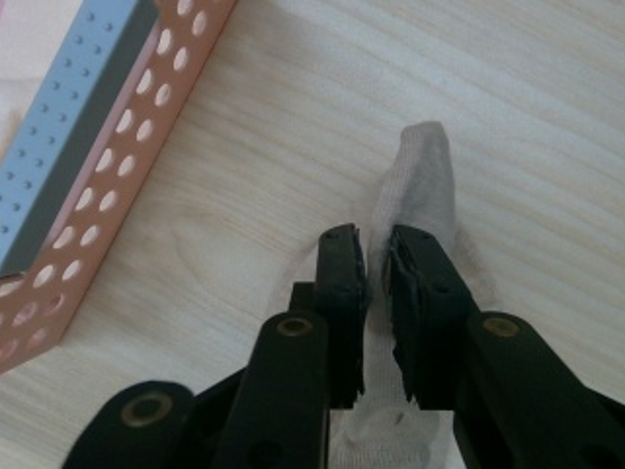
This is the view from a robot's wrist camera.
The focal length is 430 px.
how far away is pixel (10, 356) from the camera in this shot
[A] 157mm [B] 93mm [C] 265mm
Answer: [A] 157mm
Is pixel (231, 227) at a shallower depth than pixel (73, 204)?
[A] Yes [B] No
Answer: [B] No
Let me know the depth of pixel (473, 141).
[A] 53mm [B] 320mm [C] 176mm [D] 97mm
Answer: [C] 176mm
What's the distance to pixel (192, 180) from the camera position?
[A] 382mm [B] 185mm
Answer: [B] 185mm
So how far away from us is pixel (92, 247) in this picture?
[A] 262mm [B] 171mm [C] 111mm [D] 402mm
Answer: [B] 171mm
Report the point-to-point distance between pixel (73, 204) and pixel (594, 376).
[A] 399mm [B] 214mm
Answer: [B] 214mm
